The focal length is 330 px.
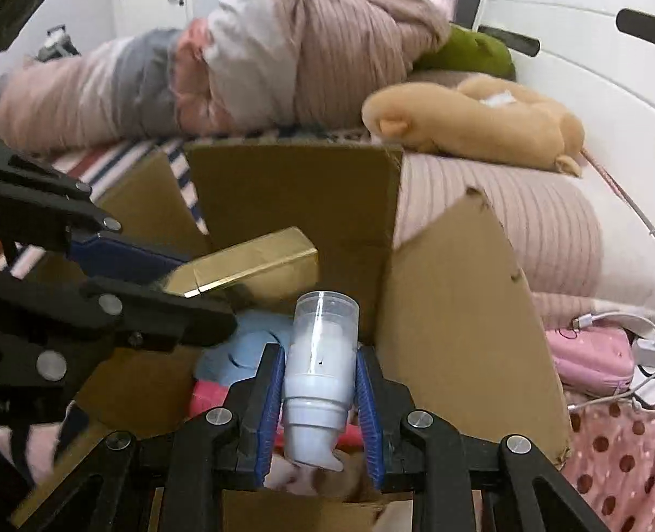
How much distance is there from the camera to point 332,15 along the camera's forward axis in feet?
1.50

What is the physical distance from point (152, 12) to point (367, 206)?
3.54m

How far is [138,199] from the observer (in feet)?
0.54

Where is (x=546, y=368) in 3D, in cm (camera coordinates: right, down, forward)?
(6.8, 3.1, 8.4)

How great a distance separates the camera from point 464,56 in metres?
0.61

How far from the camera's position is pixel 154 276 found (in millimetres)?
114

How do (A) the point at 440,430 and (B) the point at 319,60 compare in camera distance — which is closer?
(A) the point at 440,430

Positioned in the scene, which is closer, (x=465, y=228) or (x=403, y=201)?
(x=465, y=228)

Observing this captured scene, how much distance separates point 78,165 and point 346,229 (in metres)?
0.68

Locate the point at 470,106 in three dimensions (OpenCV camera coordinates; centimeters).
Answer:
(18.7, -20.6, 36.9)

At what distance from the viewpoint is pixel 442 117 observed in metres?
0.37

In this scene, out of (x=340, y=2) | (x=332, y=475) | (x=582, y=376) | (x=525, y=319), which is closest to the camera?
(x=525, y=319)

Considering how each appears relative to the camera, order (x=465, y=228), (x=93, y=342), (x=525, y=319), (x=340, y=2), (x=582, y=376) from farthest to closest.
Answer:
1. (x=340, y=2)
2. (x=582, y=376)
3. (x=465, y=228)
4. (x=525, y=319)
5. (x=93, y=342)

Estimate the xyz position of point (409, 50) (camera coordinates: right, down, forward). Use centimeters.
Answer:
(15.9, -40.7, 52.2)

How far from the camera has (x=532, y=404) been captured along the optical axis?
0.266ft

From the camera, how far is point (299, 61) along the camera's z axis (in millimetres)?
503

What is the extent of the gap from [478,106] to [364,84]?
0.799 ft

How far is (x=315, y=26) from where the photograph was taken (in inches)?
18.34

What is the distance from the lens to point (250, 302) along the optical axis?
12.1 cm

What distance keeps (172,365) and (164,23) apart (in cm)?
346.6

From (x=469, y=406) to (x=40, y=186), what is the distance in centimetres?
17.5

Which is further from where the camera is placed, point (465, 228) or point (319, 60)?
point (319, 60)

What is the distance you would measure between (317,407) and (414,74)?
719mm
